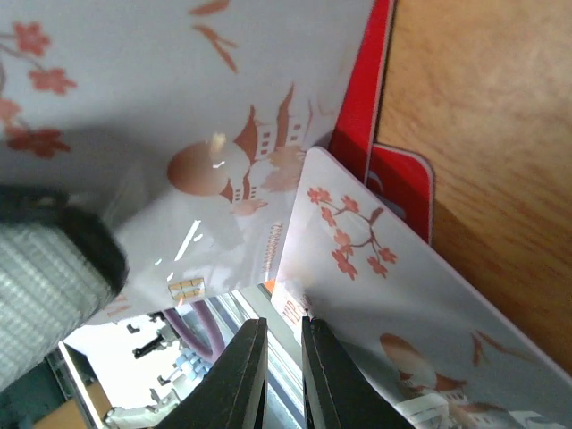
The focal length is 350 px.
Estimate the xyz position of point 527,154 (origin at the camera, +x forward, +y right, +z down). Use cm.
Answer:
(3.5, 2.5, -0.6)

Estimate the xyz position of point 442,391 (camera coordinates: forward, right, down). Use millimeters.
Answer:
(68, 31, 35)

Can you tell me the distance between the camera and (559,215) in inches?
1.42

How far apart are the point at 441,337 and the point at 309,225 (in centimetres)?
3.3

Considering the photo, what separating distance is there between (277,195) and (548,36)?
0.049m

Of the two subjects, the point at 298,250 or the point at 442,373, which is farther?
the point at 298,250

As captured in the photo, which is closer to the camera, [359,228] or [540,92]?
[540,92]

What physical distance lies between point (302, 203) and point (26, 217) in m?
0.048

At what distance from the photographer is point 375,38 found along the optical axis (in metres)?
0.042

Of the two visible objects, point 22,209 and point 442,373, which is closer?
point 22,209

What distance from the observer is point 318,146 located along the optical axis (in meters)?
0.060

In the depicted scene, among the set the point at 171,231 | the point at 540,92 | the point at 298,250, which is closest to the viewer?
the point at 540,92

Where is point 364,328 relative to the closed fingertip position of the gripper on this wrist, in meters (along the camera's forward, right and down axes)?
(-0.015, 0.018, -0.007)

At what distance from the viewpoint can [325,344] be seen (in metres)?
0.076

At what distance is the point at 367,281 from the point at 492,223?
0.101 feet

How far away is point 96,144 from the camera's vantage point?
1.56 inches

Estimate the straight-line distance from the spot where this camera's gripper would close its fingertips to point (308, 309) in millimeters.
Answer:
10

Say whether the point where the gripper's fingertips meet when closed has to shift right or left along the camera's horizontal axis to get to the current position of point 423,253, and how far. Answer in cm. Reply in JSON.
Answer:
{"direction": "right", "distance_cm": 2.1}

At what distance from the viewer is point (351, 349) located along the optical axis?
0.294 ft

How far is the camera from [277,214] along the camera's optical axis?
0.077 metres

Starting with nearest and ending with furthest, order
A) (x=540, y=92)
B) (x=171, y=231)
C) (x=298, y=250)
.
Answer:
(x=540, y=92) → (x=171, y=231) → (x=298, y=250)

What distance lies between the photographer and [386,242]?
0.197ft

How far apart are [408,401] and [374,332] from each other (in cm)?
1.9

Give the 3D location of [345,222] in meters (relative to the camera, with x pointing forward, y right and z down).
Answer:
(0.066, 0.012, 0.002)

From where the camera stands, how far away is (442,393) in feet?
0.223
